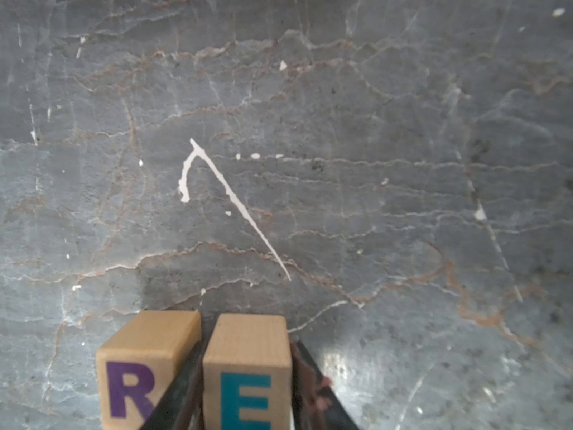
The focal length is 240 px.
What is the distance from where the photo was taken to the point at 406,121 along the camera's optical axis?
9.8 centimetres

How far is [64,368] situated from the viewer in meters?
0.103

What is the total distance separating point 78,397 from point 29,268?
0.209 ft

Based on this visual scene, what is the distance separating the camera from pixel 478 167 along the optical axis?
0.100 meters

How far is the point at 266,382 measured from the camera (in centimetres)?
7.4

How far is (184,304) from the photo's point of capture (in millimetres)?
102

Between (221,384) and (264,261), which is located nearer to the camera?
(221,384)

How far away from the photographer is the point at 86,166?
0.310 feet

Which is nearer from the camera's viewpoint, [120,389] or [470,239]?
[120,389]

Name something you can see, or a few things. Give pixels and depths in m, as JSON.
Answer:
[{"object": "desk", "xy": [404, 186], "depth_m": 0.100}, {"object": "floor", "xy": [366, 149], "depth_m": 0.098}]

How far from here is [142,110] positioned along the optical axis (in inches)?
3.67

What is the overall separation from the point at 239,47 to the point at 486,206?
0.360 ft

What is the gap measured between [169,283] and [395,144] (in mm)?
107

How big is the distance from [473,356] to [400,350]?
2.8cm

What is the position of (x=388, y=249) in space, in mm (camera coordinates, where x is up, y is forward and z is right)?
(-13, 102, 40)

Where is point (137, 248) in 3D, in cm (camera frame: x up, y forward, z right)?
(-1.4, 9.9, -6.6)

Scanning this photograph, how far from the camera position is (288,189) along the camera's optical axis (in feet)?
0.323
